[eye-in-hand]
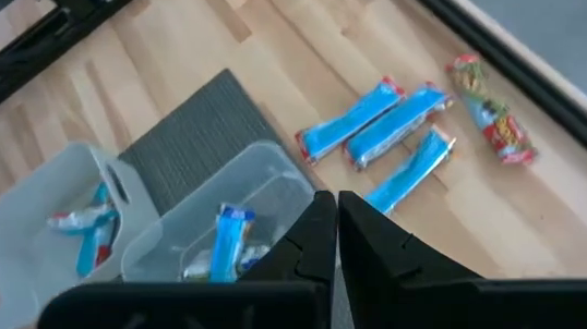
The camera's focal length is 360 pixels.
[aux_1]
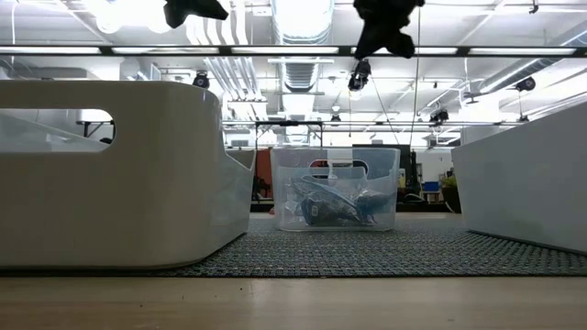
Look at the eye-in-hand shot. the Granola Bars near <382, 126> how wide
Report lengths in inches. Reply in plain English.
Maybe 1.2 inches.

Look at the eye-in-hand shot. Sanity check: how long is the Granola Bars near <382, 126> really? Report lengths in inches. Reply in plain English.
close to 4.7 inches

